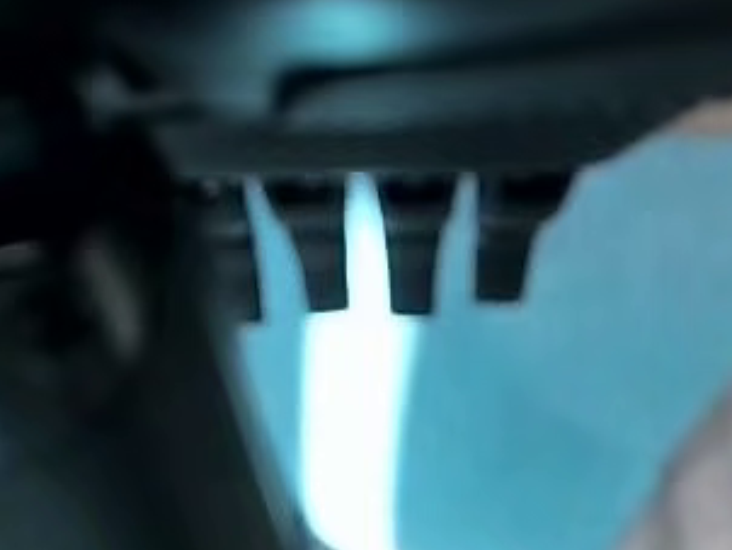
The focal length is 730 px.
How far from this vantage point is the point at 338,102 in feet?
0.20

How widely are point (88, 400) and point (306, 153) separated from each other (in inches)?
1.20

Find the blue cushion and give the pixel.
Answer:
(597, 410)

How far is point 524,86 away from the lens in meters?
0.06

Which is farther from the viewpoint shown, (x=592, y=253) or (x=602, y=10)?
(x=592, y=253)

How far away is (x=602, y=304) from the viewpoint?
0.39 metres

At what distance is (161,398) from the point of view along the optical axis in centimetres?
6.8

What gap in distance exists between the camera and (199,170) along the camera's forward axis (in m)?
0.07

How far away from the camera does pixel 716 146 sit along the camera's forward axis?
1.157 ft

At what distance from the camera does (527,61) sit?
0.06 m

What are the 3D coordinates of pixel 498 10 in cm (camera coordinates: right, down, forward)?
(0.9, -1.9, 5.2)

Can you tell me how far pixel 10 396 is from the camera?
0.195 feet

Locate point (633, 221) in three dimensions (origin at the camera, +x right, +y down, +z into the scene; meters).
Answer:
(0.137, -0.027, 0.368)

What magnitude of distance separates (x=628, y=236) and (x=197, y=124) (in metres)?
0.34

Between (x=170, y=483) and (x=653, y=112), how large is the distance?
5.6 cm

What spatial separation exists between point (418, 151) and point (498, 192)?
4.9cm

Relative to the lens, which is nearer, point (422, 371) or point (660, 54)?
point (660, 54)

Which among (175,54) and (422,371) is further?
(422,371)
